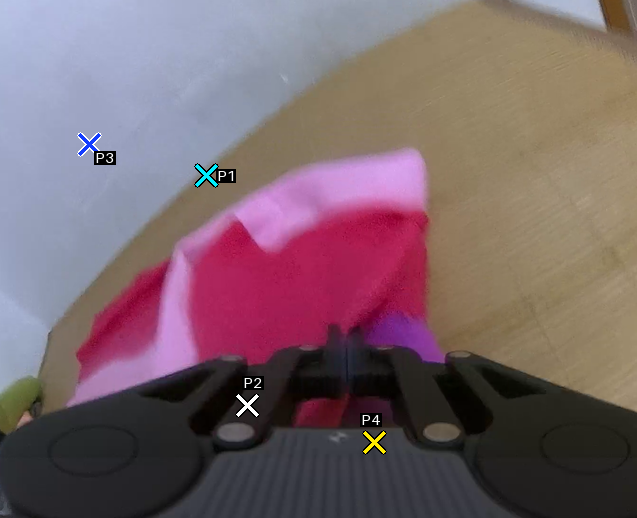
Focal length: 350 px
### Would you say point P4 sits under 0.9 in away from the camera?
no

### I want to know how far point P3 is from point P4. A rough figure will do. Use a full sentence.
The distance separating point P3 and point P4 is roughly 29 in.

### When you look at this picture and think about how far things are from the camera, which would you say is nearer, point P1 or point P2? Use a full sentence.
Of point P1 and point P2, the lower depth value goes to point P2.

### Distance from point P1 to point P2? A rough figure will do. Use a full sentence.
The vector from point P2 to point P1 has a length of 25 in.

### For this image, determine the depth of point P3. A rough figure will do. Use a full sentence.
Relative to the camera, point P3 sits at a depth of 22 in.

